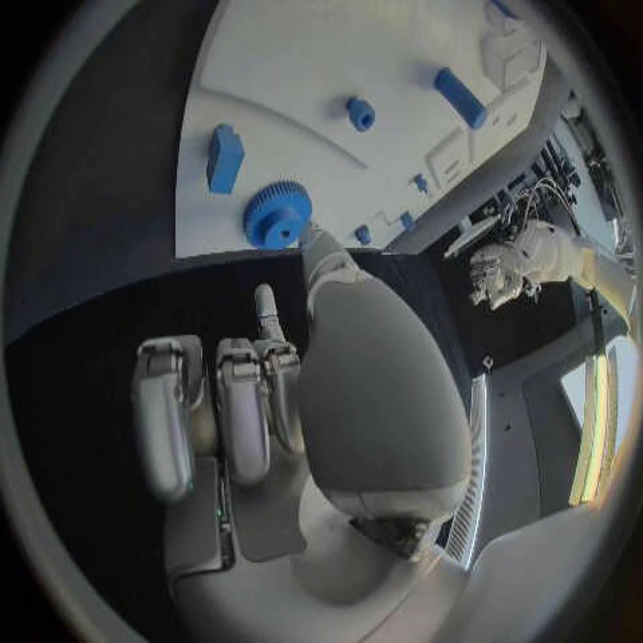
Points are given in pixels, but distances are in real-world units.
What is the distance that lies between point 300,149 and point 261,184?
0.113ft

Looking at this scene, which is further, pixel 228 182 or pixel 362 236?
pixel 362 236

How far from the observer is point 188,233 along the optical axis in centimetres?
11.2

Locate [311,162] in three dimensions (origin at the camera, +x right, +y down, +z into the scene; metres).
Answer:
(-0.004, -0.094, 0.115)

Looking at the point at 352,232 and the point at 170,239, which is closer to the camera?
the point at 170,239

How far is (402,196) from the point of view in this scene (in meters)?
0.217

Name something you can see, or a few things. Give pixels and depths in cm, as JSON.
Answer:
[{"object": "gear", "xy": [279, 216], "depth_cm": 12.9}]

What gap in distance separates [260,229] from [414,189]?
0.220m

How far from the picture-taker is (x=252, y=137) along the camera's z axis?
79mm

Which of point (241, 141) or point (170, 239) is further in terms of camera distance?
point (170, 239)

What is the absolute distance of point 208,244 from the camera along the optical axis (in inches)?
5.32

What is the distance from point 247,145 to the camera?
8.3 cm

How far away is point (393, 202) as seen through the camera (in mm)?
223

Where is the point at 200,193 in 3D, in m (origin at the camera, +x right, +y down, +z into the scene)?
(-0.077, -0.067, 0.093)

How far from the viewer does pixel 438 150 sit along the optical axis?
14.1 cm

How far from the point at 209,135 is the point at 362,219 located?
203 mm

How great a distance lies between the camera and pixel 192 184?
84 mm

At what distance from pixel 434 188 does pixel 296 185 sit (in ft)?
0.803
